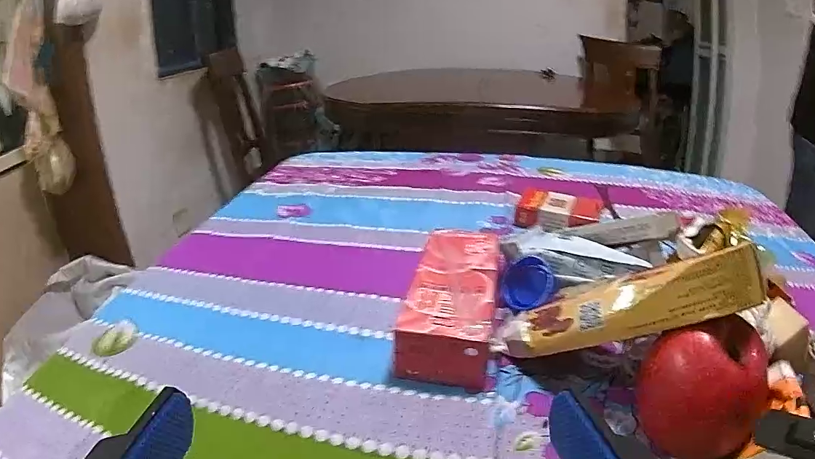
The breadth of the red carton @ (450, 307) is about 5.6cm.
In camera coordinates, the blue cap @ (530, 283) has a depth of 30.7cm.
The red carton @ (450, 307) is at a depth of 26.8cm.
